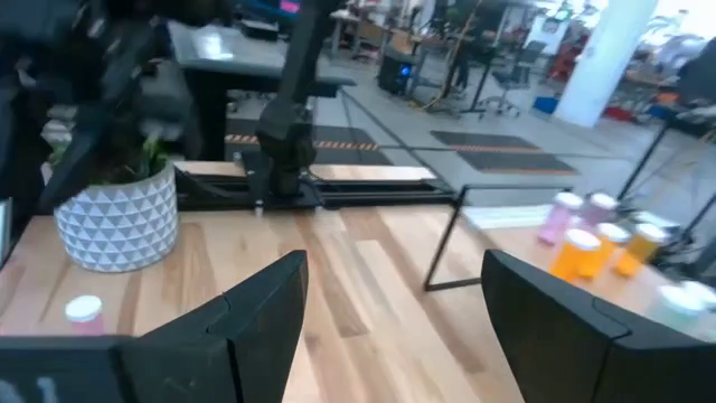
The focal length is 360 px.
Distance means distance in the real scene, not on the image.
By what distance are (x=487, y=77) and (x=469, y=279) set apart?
17.130 ft

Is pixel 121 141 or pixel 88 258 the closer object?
pixel 121 141

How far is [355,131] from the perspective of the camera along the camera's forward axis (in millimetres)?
3481

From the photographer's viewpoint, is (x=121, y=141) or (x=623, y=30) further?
(x=623, y=30)

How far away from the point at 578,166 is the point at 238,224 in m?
4.352

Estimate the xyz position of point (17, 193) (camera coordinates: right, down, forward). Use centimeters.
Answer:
(-25.3, -0.7, 26.2)

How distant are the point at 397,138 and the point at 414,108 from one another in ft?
4.259

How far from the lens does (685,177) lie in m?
3.878

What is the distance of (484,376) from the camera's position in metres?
0.436

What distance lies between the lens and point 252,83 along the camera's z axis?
0.910m

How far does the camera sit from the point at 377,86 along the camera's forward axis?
17.025ft

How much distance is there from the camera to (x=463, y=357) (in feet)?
1.490

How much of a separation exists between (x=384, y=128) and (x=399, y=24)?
191.0 cm

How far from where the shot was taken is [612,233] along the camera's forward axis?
0.371 meters

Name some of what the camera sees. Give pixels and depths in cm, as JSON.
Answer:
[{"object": "white patterned pot", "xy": [118, 224], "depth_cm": 41.5}]

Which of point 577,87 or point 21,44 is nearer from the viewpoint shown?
point 21,44

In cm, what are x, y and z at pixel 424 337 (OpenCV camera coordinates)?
(8.1, 17.5, 46.9)

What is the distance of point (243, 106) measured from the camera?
3.414m
